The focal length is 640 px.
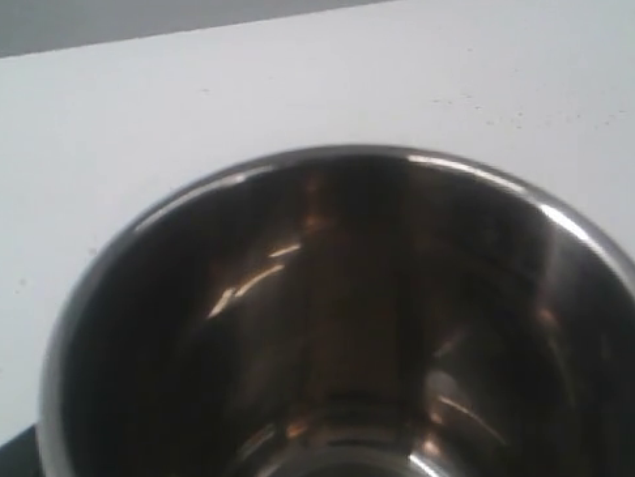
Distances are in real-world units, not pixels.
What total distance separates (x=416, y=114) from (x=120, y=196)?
0.155 meters

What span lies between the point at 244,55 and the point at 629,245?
0.816ft

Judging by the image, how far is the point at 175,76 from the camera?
386 millimetres

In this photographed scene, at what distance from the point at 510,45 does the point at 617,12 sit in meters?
0.078

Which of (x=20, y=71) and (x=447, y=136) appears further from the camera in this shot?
(x=20, y=71)

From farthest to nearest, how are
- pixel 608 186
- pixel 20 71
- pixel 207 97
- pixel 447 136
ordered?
pixel 20 71 > pixel 207 97 > pixel 447 136 > pixel 608 186

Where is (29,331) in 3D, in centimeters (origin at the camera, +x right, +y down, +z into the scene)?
(-11.1, 3.6, 25.6)

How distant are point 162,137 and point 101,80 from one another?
79 millimetres

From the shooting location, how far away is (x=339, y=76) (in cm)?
37.0

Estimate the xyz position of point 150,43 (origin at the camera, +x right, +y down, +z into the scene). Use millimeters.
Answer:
(-107, -125, 419)

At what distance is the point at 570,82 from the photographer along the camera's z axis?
343 mm

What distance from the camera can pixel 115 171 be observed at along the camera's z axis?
0.325m

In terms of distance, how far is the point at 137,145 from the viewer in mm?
339

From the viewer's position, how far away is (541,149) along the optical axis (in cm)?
30.6

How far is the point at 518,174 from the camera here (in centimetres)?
29.4

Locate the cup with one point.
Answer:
(361, 374)

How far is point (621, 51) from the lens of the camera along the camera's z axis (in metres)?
0.361

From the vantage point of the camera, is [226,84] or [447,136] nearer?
[447,136]
